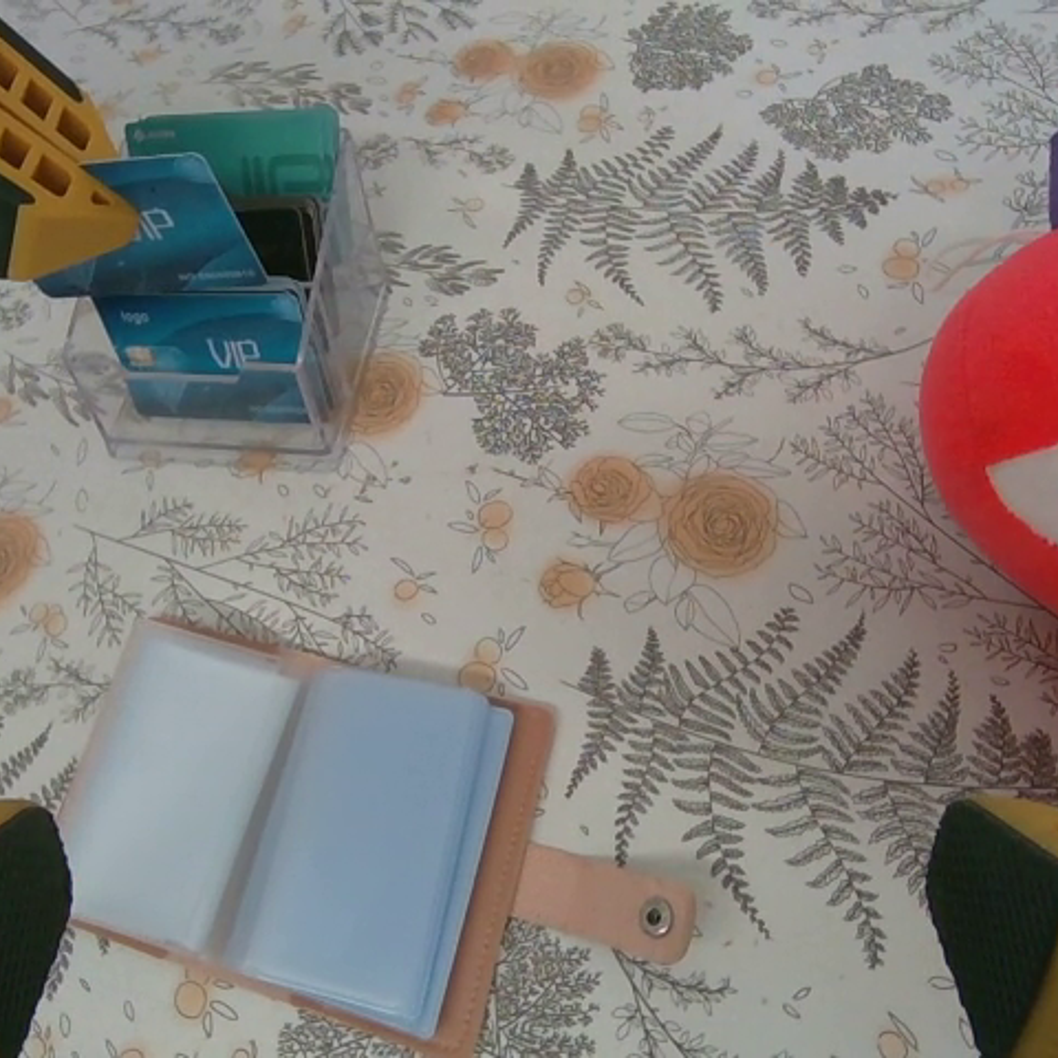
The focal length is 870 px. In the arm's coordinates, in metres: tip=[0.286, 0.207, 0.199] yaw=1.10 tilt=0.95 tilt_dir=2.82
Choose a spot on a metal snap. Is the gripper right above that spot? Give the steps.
Metal snap: at (655, 915)
Where the gripper would land: (625, 923)
Gap right in the picture ≈ 0.009 m
Gap up in the picture ≈ 0.002 m
Picture right, in the arm's axes = (cos(yaw), sin(yaw)) = (cos(1.10), sin(1.10)) = (0.454, 0.891)
Picture up, in the arm's axes = (-sin(yaw), cos(yaw)) = (-0.891, 0.454)
Move = gap right × picture right + gap up × picture up = 0.009 × (0.454, 0.891) + 0.002 × (-0.891, 0.454) = (0.002, 0.009) m
Goal = tip + move = (0.286, 0.207) + (0.002, 0.009) = (0.288, 0.216) m
Length of the move = √(0.002² + 0.009²) = 0.009 m
Lined up (within 0.02 m)? 0.009 < 0.02, so yes
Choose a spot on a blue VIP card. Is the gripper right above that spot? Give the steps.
Blue VIP card: at (190, 247)
Where the gripper would land: (625, 923)
Gap right in the picture ≈ -0.125 m
Gap up in the picture ≈ 0.203 m
Picture right, in the arm's axes = (cos(yaw), sin(yaw)) = (cos(1.10), sin(1.10)) = (0.454, 0.891)
Picture up, in the arm's axes = (-sin(yaw), cos(yaw)) = (-0.891, 0.454)
Move = gap right × picture right + gap up × picture up = -0.125 × (0.454, 0.891) + 0.203 × (-0.891, 0.454) = (-0.238, -0.019) m
Goal = tip + move = (0.286, 0.207) + (-0.238, -0.019) = (0.048, 0.188) m
Length of the move = √((-0.238)² + (-0.019)²) = 0.239 m
Lined up (within 0.02 m)? 0.239 ≥ 0.02, so no
